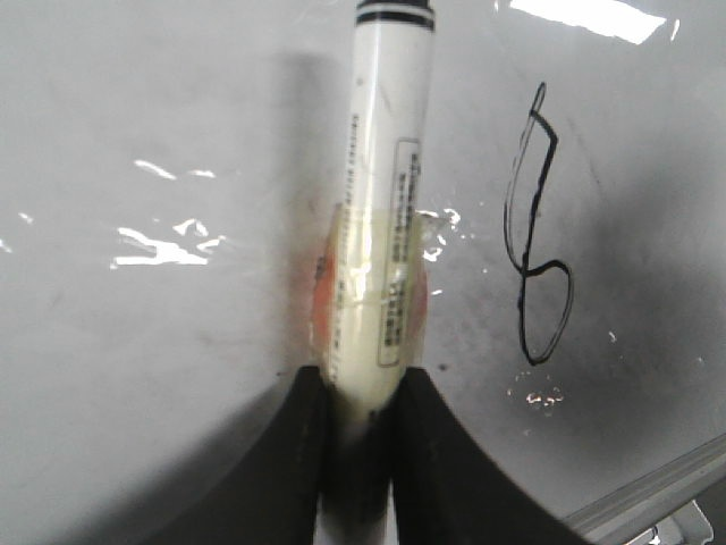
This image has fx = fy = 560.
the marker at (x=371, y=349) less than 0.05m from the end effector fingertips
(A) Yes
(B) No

(A)

